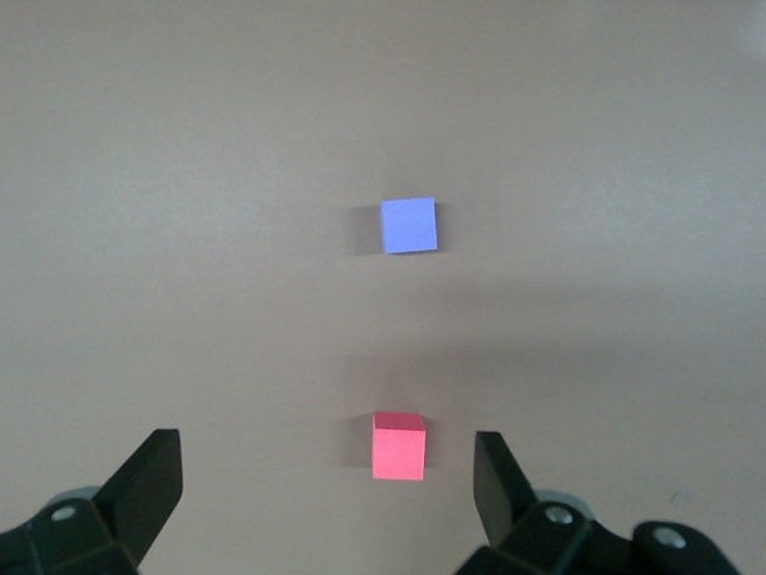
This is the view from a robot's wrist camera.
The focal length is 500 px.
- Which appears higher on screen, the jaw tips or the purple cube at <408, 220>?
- the purple cube at <408, 220>
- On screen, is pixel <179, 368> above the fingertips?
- yes
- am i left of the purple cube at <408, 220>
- yes
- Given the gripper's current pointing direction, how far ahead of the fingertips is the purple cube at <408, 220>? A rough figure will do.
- about 42 cm
